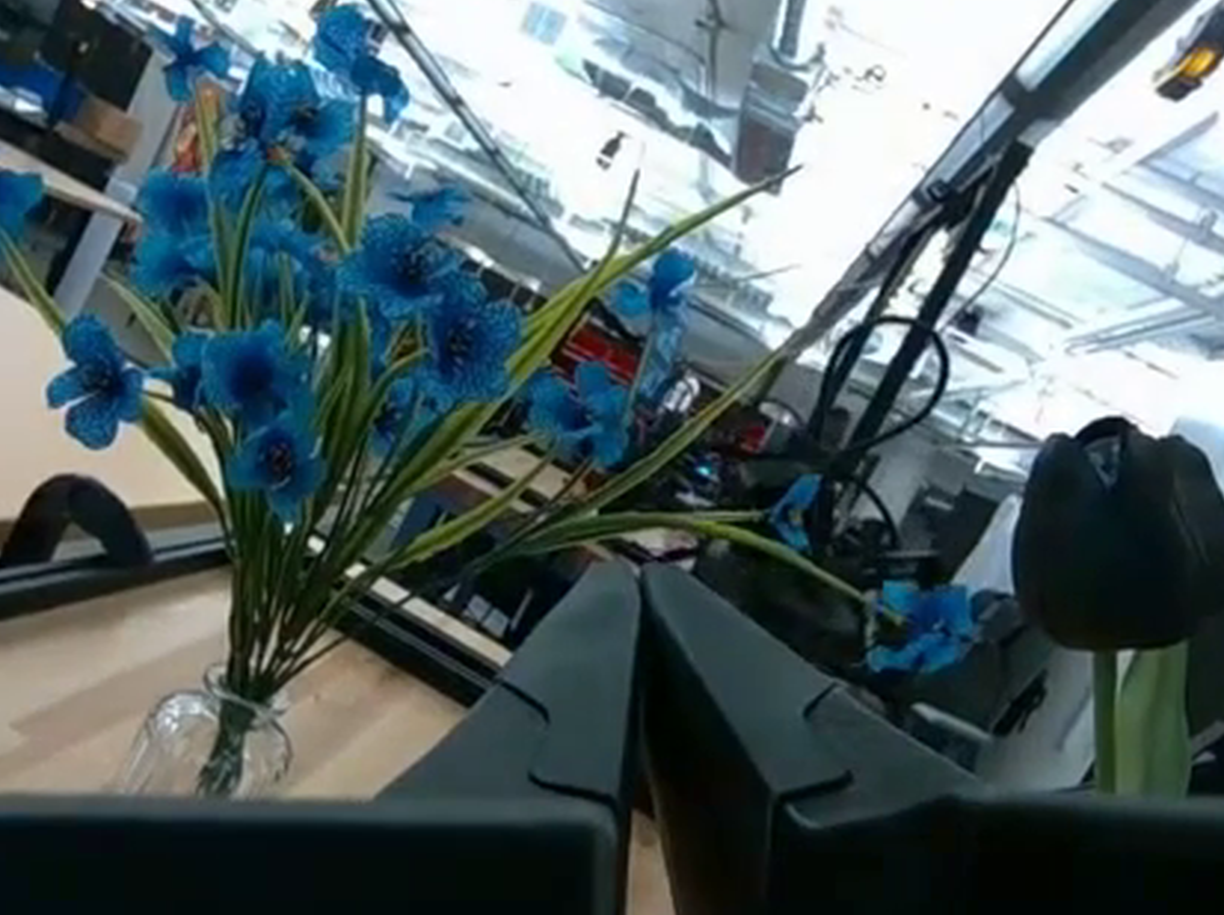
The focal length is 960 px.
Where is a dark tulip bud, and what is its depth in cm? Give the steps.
Pixel: (1127, 528)
Opposite edges: (1126, 421), (1126, 647)
Span in the image = 647 − 421 = 226 px
True span ≈ 4.5 cm
Depth = focal length × true span ÷ span in the image = 960 × 4.5 ÷ 226 = 19.1 cm
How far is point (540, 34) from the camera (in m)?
5.019
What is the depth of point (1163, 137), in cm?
344.1
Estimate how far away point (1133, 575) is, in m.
0.185
